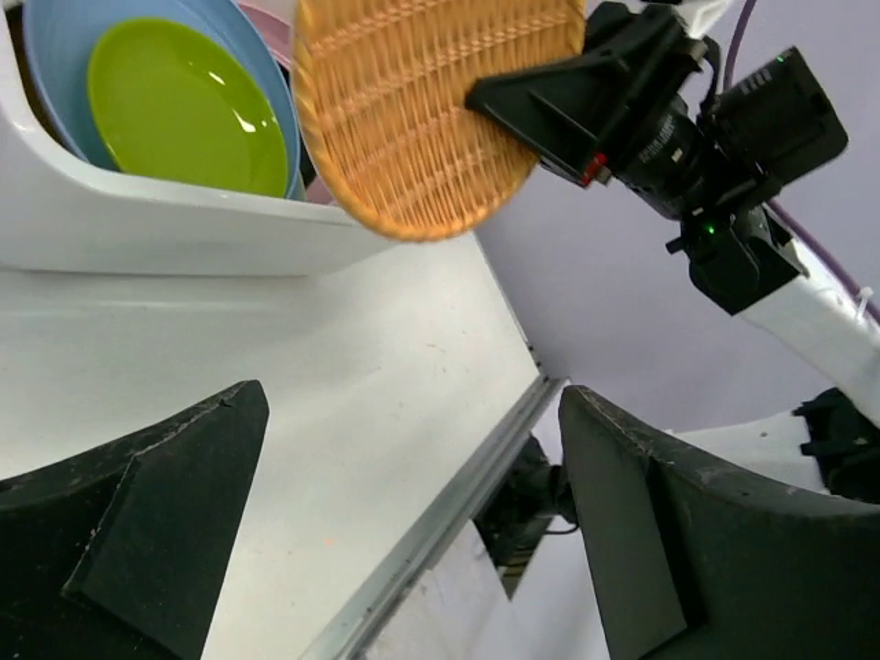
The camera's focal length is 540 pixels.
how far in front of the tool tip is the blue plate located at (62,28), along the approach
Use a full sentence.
Moving straight along its axis, the tool tip reaches the level of the blue plate located at (62,28) after 9.9 inches.

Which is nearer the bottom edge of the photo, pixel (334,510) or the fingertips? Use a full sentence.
Pixel (334,510) is nearer the bottom of the photo than the fingertips.

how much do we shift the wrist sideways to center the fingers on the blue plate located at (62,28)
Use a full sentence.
The lateral move that lines the hand up with the blue plate located at (62,28) is 8.3 inches to the left.

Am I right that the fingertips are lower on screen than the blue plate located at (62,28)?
Yes.

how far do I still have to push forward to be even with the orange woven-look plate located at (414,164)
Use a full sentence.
Looking down the gripper's axis, the fingertips are behind the orange woven-look plate located at (414,164) by 6.1 inches.

